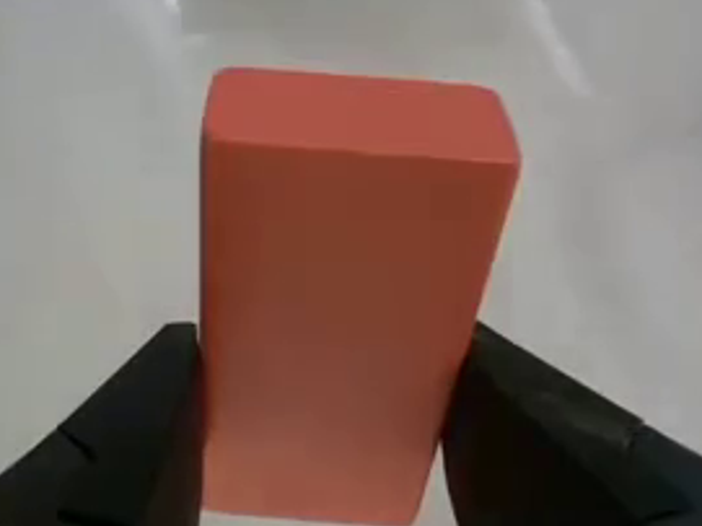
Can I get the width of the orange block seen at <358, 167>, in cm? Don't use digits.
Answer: Three centimetres.
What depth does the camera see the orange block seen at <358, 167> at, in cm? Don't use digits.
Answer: Eight centimetres.
